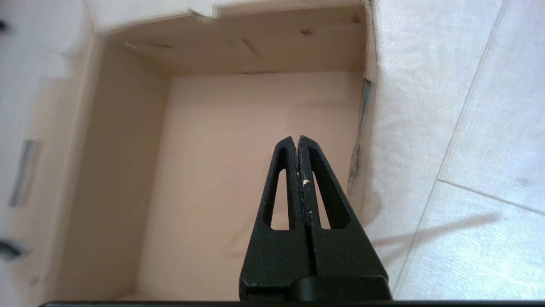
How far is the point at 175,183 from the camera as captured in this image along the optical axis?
0.37 meters

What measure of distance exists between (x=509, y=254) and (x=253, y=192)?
0.25 m

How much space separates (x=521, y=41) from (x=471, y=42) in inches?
1.50

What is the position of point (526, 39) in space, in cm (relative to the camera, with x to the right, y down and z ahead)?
(22.9, -10.4, 24.5)

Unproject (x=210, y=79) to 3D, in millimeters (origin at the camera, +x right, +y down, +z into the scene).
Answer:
(-86, -103, 375)

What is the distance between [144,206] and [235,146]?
0.506ft

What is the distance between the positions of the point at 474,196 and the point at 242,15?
0.26m

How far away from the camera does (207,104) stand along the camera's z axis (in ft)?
1.22

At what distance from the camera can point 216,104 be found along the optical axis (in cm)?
36.6

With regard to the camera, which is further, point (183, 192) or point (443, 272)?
point (183, 192)

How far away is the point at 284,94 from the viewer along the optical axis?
1.080 ft

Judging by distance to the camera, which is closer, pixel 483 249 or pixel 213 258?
pixel 483 249

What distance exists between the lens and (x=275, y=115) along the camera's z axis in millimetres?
330

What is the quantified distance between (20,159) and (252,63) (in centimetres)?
59.2

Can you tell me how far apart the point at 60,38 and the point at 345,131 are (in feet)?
2.04

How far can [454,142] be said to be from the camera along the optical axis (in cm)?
25.9

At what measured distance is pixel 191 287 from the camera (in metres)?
0.35

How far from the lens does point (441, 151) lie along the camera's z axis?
0.26 metres

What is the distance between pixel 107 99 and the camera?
308 millimetres

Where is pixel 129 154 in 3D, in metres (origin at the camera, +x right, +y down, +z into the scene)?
(-0.182, -0.001, 0.347)
